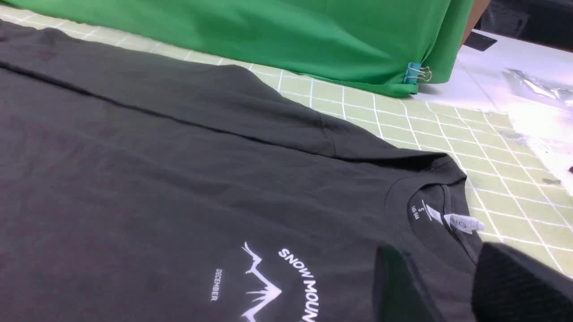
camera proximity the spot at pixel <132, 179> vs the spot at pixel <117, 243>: The spot at pixel <117, 243>.
